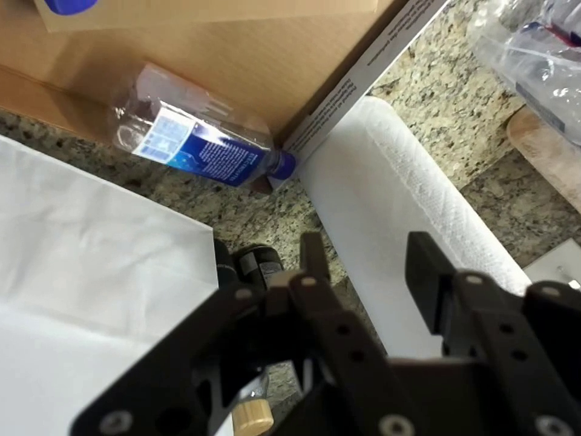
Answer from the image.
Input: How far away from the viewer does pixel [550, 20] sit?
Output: The camera is 47.1cm from pixel [550, 20].
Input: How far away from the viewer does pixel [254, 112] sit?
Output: The camera is 43.8cm from pixel [254, 112].
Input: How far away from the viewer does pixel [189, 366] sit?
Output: The camera is 9.1cm from pixel [189, 366].
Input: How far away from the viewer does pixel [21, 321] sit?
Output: The camera is 25.2cm from pixel [21, 321].
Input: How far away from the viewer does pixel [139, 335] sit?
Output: The camera is 30.1cm from pixel [139, 335].
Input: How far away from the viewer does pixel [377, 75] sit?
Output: The camera is 41.5cm from pixel [377, 75].
